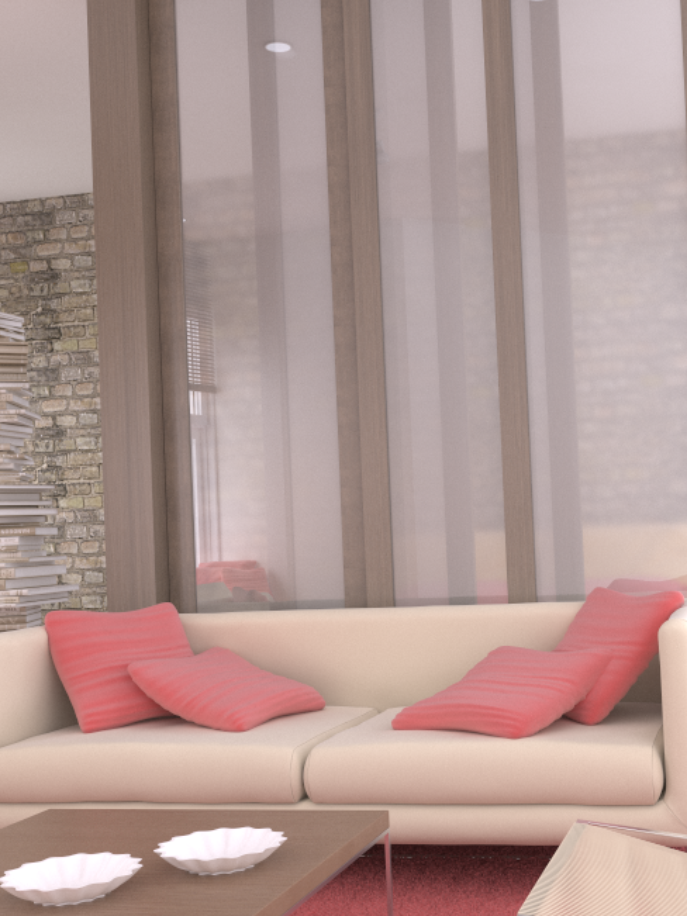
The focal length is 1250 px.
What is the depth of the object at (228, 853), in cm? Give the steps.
Opposite edges: (154, 851), (286, 839)
Real span ≈ 25.5 cm
Span in pixels = √((286 - 154)² + (851 - 839)²) = 133 px
Depth = focal length · real span / span in pixels = 1250 · 25.5 / 133 = 239.7 cm
